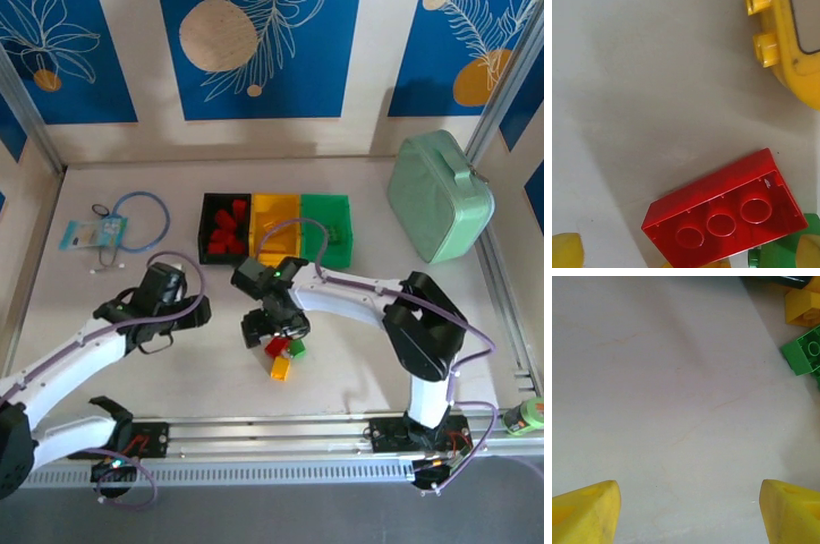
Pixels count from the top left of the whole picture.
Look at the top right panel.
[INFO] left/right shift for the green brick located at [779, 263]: 40 millimeters right
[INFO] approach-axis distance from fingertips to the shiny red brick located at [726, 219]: 21 millimeters
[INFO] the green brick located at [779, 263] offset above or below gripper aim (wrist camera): 25 millimeters down
